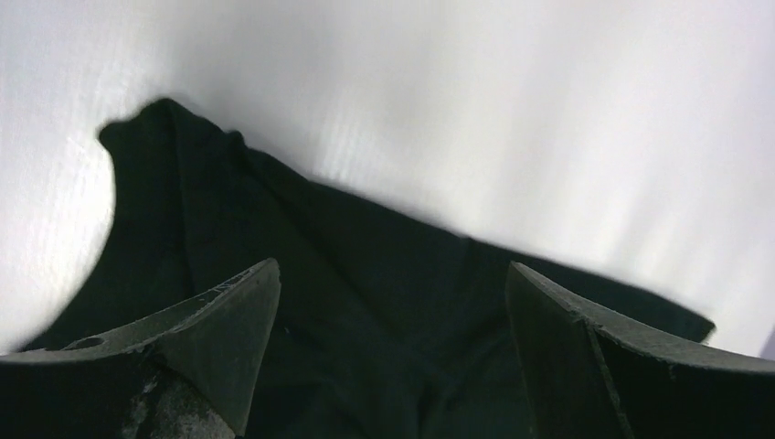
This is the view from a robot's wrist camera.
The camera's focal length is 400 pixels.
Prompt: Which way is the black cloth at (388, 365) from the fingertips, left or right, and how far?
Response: Looks like 0.3 centimetres left.

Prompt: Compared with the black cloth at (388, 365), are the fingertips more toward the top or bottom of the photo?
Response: The fingertips are closer to the top edge than the black cloth at (388, 365).

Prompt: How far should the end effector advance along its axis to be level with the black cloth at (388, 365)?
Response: 2.2 centimetres.

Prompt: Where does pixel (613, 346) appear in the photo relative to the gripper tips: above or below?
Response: In the photo, pixel (613, 346) is below the gripper tips.

